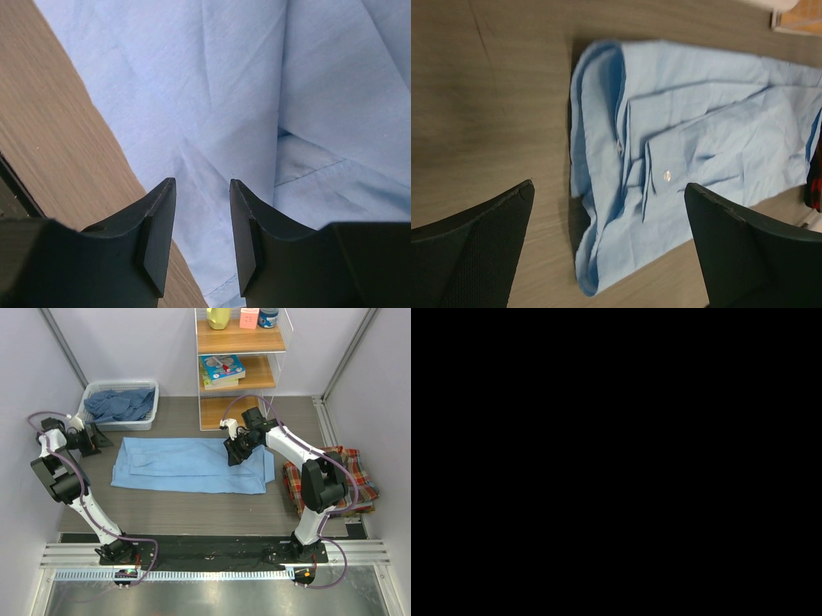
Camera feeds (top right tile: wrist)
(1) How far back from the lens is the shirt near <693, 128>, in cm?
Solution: 30 cm
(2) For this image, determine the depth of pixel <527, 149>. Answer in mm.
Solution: 196 mm
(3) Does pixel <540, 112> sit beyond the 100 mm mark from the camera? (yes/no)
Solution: yes
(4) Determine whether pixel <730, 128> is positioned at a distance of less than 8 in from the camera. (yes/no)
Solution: no
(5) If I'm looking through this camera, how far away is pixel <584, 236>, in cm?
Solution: 23 cm
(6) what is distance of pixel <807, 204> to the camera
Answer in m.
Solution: 0.73 m
